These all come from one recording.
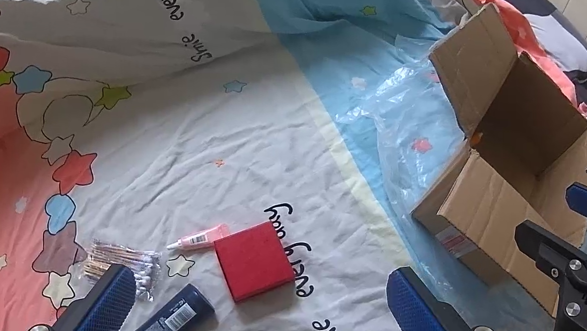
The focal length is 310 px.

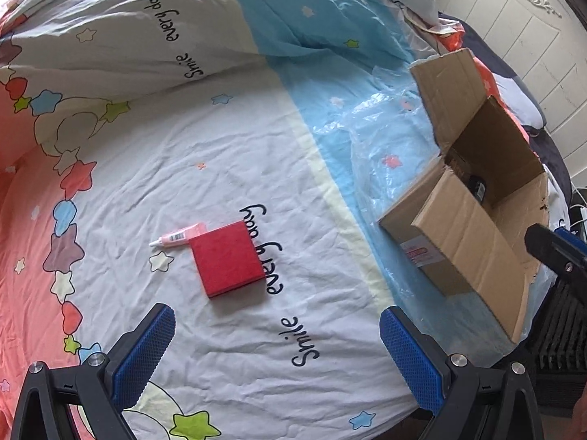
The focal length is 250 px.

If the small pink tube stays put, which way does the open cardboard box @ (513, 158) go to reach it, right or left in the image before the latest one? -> left
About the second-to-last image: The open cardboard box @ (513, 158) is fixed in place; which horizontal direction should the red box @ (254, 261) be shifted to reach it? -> right
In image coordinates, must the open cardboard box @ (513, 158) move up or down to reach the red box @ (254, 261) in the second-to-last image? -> down
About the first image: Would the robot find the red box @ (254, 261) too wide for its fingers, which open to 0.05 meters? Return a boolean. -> true
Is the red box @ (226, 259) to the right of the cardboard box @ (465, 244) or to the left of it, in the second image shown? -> left
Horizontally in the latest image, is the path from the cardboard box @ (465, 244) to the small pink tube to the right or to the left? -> left
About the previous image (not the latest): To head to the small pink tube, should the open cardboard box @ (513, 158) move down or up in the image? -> down
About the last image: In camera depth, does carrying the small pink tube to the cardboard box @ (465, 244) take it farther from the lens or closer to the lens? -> closer
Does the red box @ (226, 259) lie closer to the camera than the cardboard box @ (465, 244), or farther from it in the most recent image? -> farther
